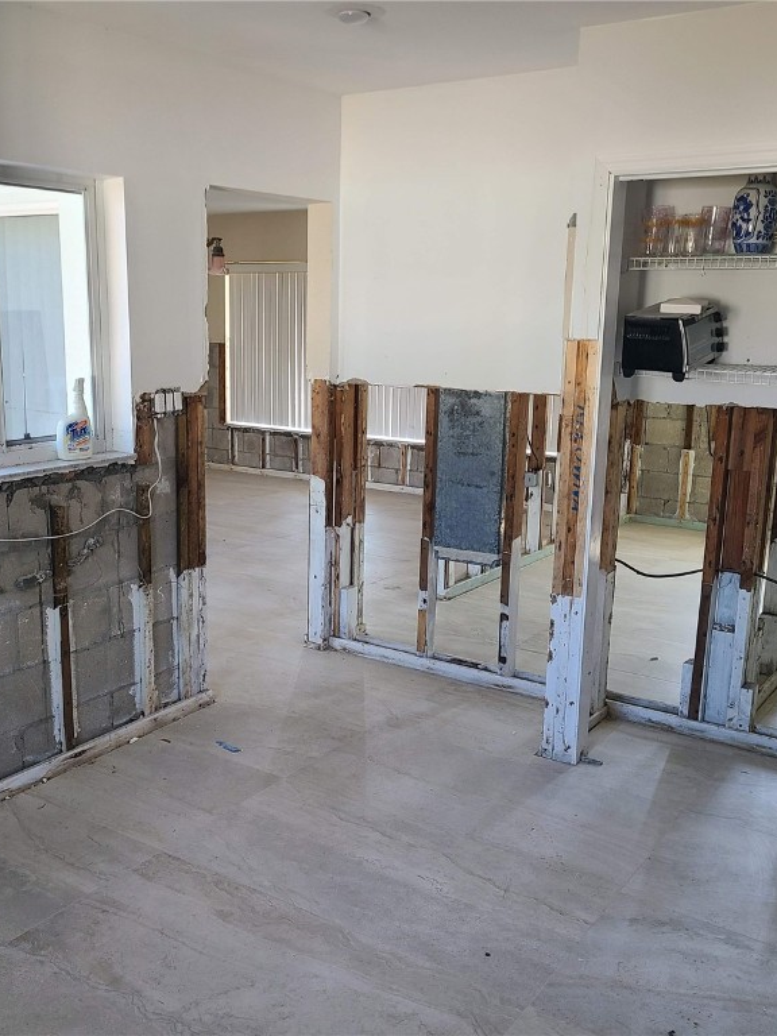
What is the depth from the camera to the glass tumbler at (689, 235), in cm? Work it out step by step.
Edges: (689, 214), (689, 256)
Actual span across the view ≈ 14.3 cm
Span in the image = 256 - 214 = 42 px
Focal length ≈ 1040 px
Depth = focal length · actual span / span in the image = 1040 · 14.3 / 42 = 354.1 cm
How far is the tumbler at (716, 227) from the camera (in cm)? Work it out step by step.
Edges: (717, 205), (715, 254)
Actual span across the view ≈ 16.4 cm
Span in the image = √((717 - 715)² + (254 - 205)²) = 49 px
Depth = focal length · actual span / span in the image = 1040 · 16.4 / 49 = 348.1 cm
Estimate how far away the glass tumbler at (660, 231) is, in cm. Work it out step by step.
Edges: (662, 205), (653, 256)
Actual span across the view ≈ 17.9 cm
Span in the image = √((662 - 653)² + (256 - 205)²) = 52 px
Depth = focal length · actual span / span in the image = 1040 · 17.9 / 52 = 358.0 cm
